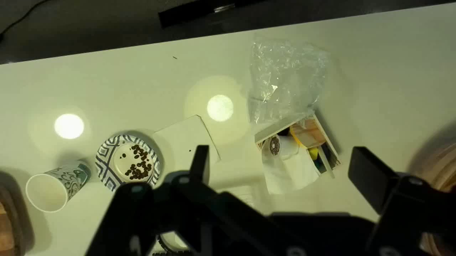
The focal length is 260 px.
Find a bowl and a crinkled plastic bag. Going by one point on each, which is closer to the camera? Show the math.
Bowl: at (107, 156), depth ≈ 61.3 cm
Crinkled plastic bag: at (289, 78), depth ≈ 53.8 cm
Compare the depths: 53.8 < 61.3
Closer: crinkled plastic bag
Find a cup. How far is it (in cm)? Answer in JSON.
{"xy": [73, 180], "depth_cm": 56.4}
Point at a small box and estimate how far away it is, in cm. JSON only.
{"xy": [263, 134], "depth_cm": 54.2}
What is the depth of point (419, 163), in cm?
58.0
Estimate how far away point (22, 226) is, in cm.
70.6
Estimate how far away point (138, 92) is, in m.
0.59
